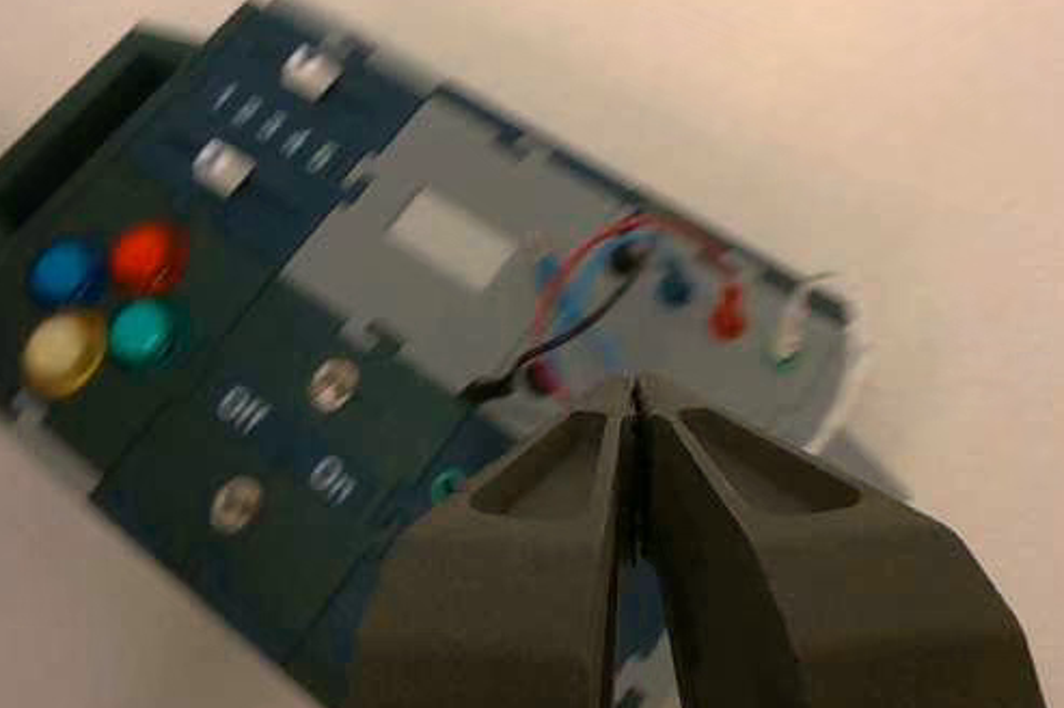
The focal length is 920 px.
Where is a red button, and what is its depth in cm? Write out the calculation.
Position in the image: (149, 255)
Opposite edges: (108, 259), (186, 259)
Size in pixels = 186 - 108 = 78 px
Physical size ~ 2.9 cm
Depth = focal length * physical size / size in pixels = 920 * 2.9 / 78 = 34.2 cm
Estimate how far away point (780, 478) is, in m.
0.097
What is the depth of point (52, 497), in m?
0.422
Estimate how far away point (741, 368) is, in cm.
33.5
